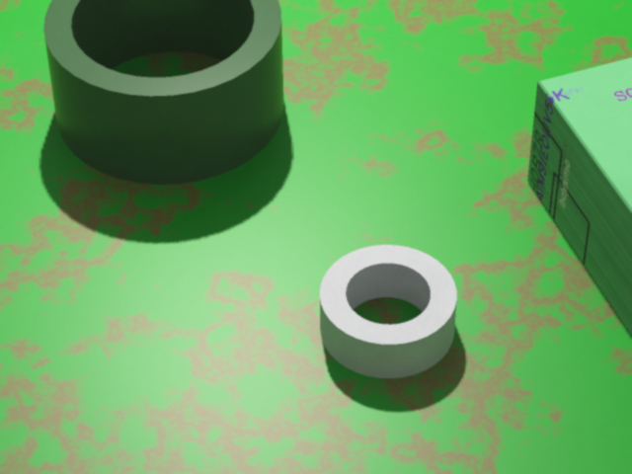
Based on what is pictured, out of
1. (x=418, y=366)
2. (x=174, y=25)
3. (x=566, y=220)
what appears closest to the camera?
(x=418, y=366)

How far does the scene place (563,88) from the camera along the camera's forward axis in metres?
0.719

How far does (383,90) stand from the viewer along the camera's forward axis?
2.636 ft

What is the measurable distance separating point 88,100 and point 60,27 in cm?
3.9

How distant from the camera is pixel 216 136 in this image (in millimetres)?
750

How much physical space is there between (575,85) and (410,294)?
105 millimetres

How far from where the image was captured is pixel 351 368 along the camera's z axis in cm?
68.8

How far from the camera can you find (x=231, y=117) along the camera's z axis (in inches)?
29.45

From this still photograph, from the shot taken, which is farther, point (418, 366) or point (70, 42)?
point (70, 42)

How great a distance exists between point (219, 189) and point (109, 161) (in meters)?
0.047

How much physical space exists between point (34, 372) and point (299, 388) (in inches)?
3.94

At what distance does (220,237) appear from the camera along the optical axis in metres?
0.739

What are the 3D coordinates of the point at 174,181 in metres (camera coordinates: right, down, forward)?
(-0.059, -0.023, 0.761)

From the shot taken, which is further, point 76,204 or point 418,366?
point 76,204

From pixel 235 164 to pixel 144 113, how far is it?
51 mm

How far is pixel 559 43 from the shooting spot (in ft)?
2.708

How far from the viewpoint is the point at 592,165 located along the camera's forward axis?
692mm

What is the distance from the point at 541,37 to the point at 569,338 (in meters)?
0.183

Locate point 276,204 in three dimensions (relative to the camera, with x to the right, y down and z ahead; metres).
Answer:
(-0.016, -0.013, 0.752)

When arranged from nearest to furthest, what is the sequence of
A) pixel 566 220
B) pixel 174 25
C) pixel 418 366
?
pixel 418 366
pixel 566 220
pixel 174 25

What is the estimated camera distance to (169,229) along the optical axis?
0.743m

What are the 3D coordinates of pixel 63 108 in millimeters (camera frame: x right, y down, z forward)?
(-105, -53, 762)
